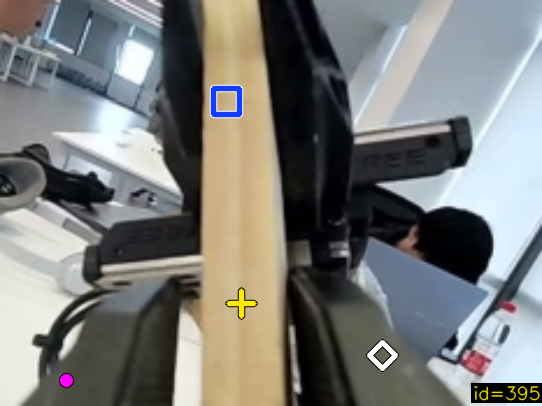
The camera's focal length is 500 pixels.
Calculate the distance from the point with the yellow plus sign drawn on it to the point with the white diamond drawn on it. Close to 23 mm.
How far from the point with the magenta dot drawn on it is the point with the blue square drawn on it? Roughly 61 mm.
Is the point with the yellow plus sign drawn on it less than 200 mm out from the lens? yes
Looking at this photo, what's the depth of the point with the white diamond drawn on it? That's 66 mm.
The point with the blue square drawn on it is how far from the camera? The camera is 101 mm from the point with the blue square drawn on it.
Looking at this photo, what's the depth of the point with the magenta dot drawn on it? Estimated at 61 mm.
